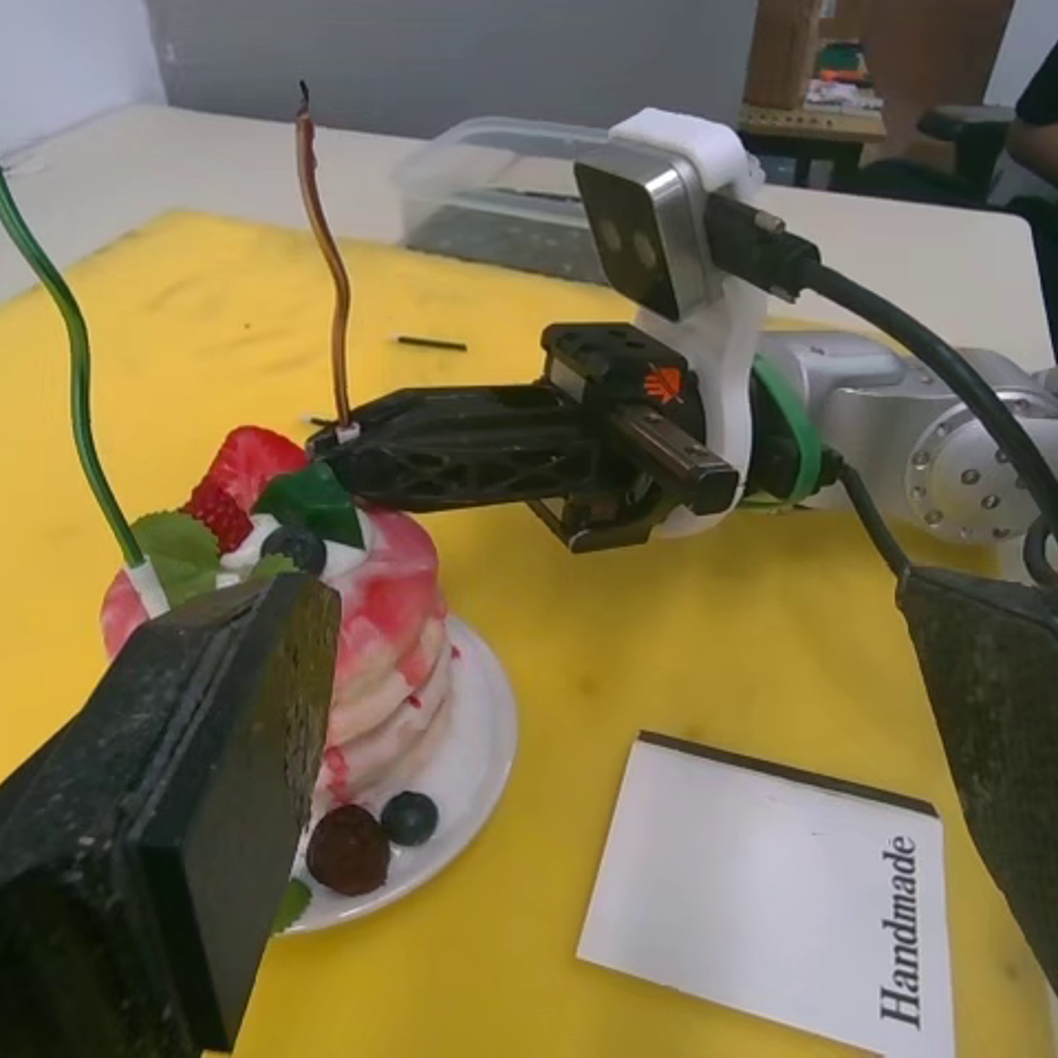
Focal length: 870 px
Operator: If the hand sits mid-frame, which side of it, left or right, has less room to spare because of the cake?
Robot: left
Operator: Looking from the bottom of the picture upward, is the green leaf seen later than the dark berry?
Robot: yes
